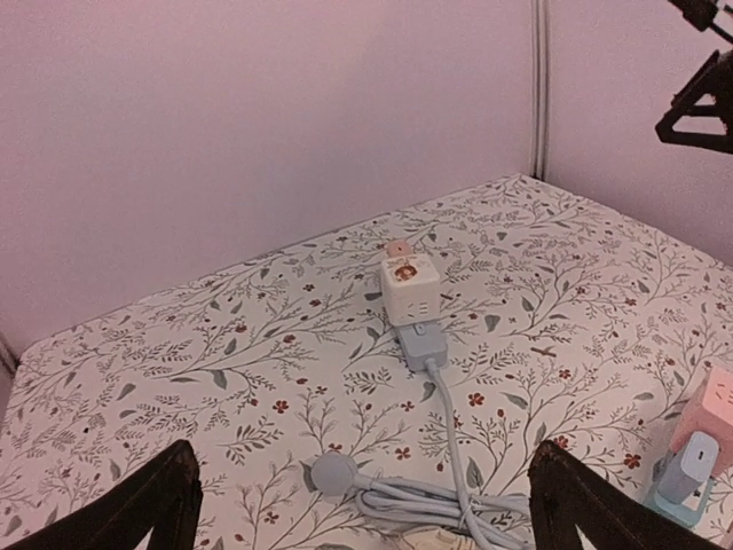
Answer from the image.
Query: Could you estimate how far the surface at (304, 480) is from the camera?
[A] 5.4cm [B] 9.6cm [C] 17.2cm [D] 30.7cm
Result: [D]
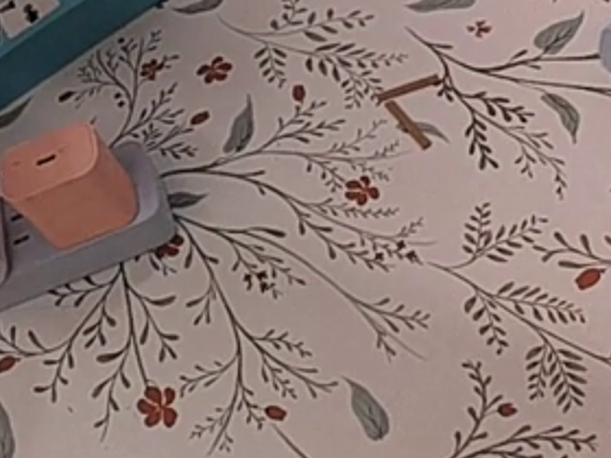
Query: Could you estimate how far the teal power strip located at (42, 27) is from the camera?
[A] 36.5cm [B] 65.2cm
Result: [A]
